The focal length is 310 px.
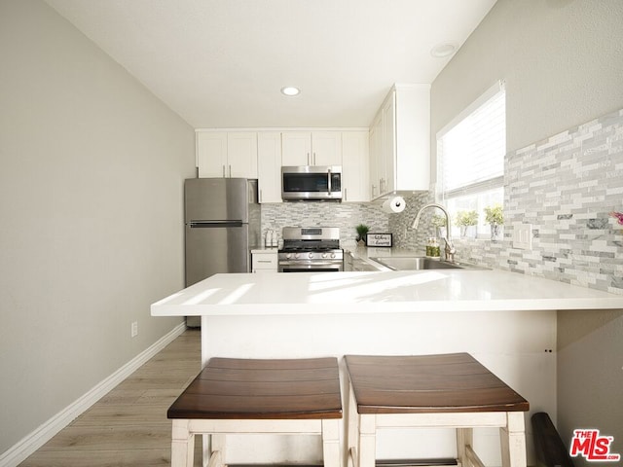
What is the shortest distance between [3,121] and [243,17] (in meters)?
1.34

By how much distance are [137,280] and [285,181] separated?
190cm

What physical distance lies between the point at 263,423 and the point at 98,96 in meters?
2.38

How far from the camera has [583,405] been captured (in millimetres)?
1158

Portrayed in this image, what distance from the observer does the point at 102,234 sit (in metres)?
2.18

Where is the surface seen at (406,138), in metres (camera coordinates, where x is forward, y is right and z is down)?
(2.78, 0.84, -0.84)

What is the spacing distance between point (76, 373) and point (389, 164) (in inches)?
111

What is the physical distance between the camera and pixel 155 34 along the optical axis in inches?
78.6

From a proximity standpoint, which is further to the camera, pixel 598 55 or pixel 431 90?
pixel 431 90

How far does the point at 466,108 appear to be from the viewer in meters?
2.09

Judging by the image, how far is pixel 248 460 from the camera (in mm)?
1300

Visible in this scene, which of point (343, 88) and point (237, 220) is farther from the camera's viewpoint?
point (237, 220)

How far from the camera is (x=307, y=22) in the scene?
189 centimetres

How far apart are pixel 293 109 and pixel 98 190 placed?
6.40ft

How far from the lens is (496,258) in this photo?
1.74 metres

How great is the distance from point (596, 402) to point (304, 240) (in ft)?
10.7

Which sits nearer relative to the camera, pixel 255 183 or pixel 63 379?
pixel 63 379

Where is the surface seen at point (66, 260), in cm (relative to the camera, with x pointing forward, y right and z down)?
(186, -145, 16)

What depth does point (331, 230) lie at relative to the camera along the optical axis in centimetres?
415

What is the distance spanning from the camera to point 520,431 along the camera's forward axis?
0.85 m

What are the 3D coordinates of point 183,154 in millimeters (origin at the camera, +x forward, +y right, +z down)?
(3545, -1446, -896)

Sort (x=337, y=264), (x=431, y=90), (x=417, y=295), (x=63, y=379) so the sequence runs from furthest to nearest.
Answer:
(x=337, y=264) → (x=431, y=90) → (x=63, y=379) → (x=417, y=295)

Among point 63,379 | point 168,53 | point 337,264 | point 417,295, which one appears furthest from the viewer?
point 337,264
